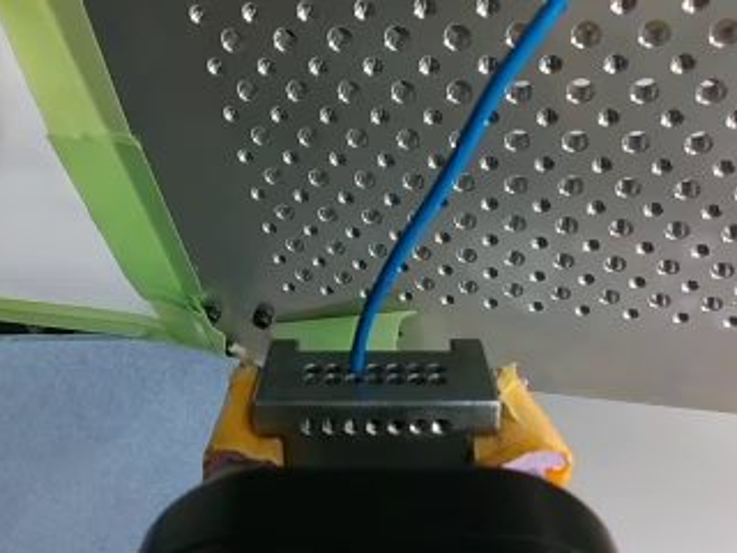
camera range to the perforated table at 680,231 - 10.7in.
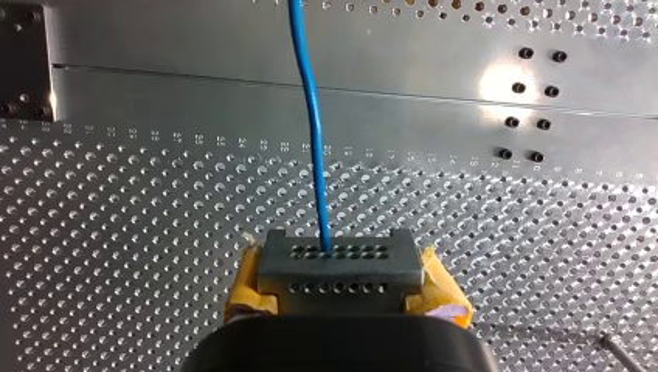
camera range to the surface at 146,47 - 16.1in.
